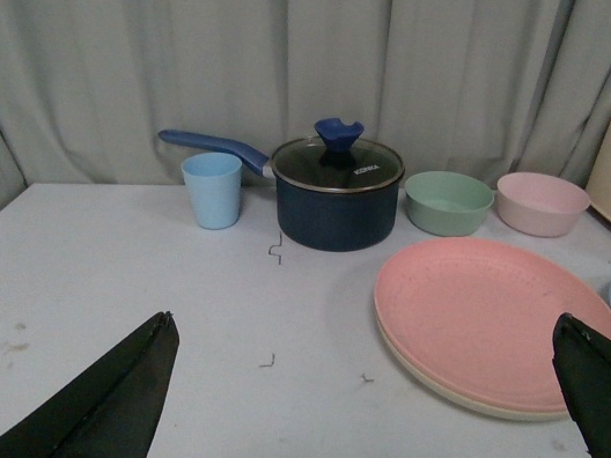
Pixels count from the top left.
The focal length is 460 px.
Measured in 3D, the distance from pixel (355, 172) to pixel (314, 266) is 0.121 metres.
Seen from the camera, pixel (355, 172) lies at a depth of 0.544 metres.
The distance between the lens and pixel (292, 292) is 0.504 metres.
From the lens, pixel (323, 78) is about 0.597 metres away.
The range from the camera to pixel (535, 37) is 0.565 metres.
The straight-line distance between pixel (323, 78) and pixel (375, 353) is 0.357 metres.
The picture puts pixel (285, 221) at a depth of 0.588 metres.
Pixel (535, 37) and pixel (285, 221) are 0.390 metres apart.
